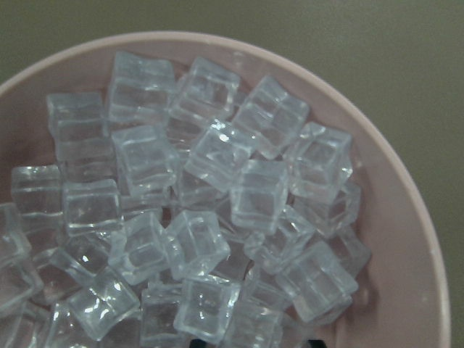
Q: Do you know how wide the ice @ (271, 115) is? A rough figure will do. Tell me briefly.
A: roughly 27 mm
